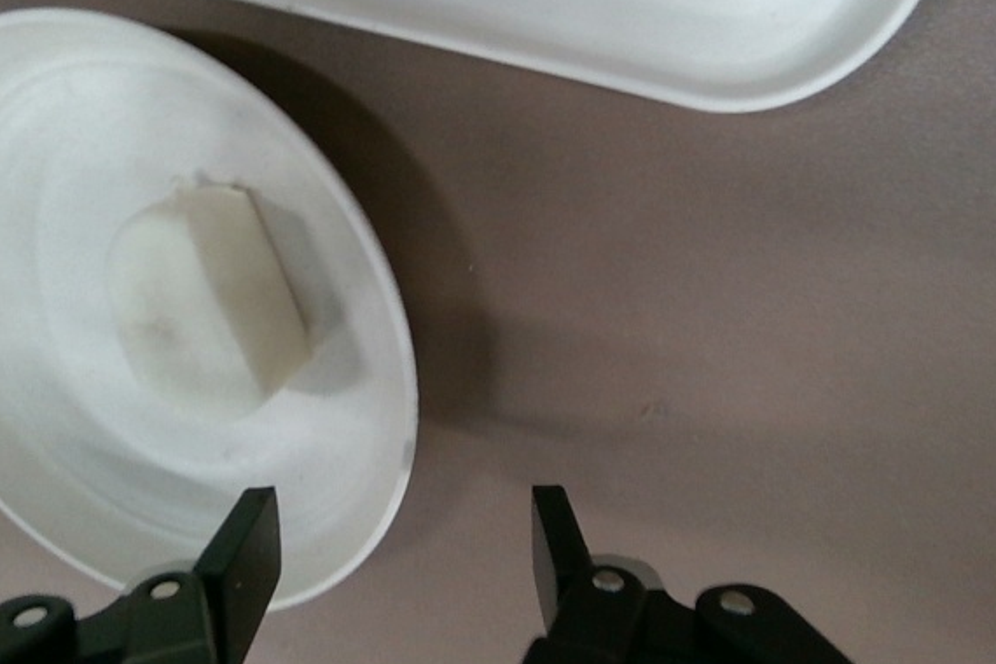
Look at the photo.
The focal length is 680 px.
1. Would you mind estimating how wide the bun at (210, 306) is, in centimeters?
5
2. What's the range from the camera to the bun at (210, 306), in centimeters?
18
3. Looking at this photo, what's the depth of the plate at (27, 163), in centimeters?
22
